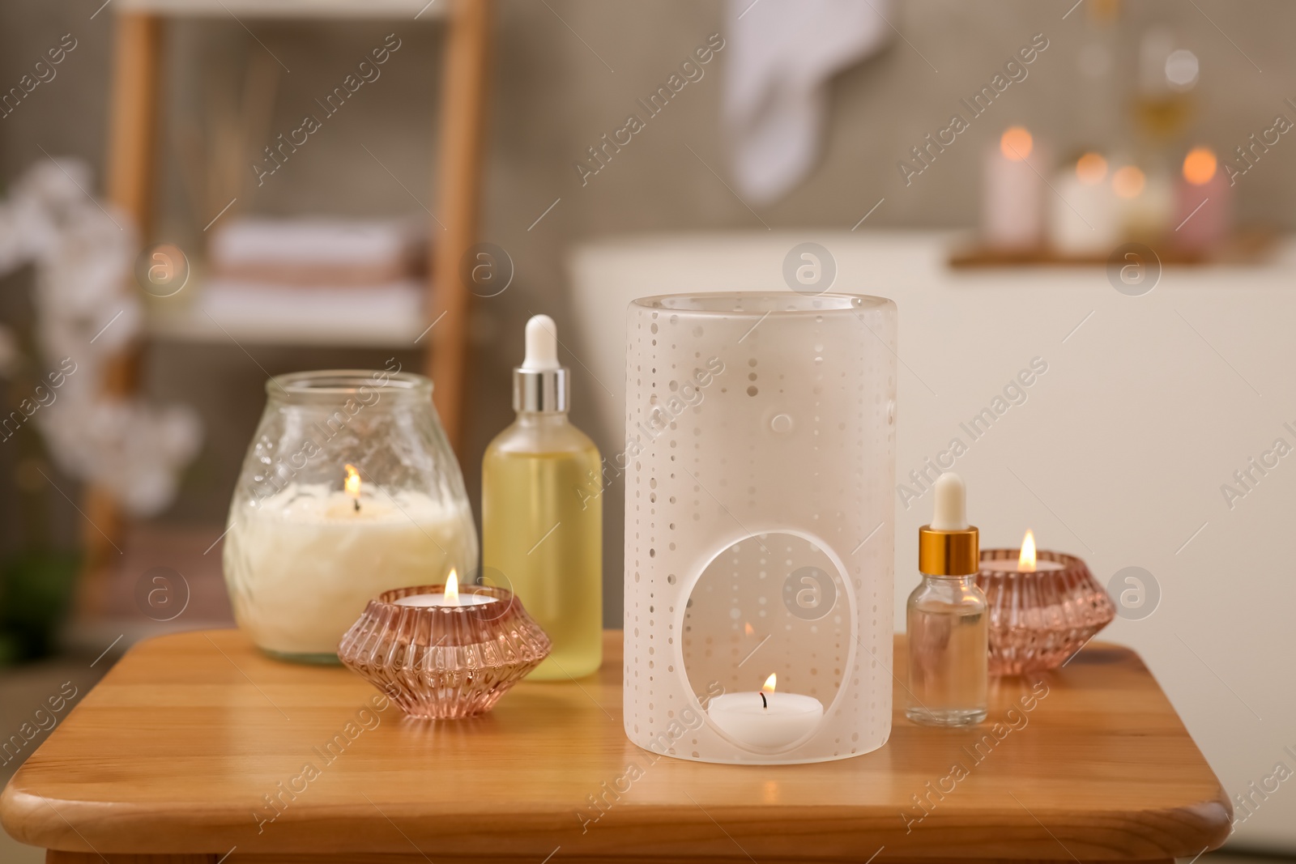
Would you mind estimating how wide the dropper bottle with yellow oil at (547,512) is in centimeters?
4.4cm
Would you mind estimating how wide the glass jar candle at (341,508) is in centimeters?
9.6cm
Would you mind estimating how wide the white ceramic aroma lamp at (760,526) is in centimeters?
8.7cm
